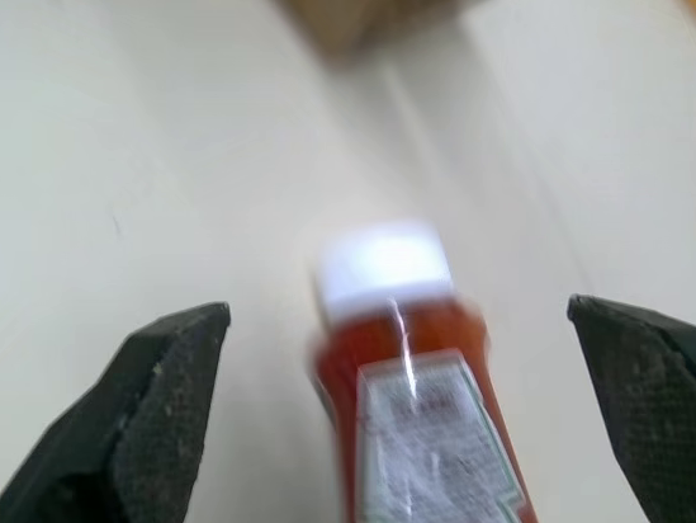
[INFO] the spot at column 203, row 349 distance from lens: 8.6 centimeters
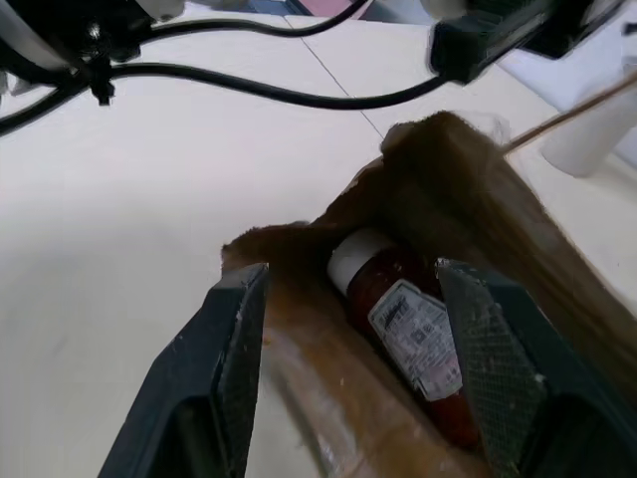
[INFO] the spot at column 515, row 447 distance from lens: 6.4 centimeters
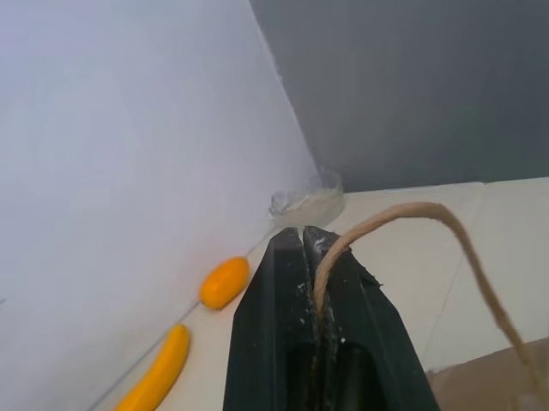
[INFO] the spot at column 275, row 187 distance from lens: 76.1 centimeters
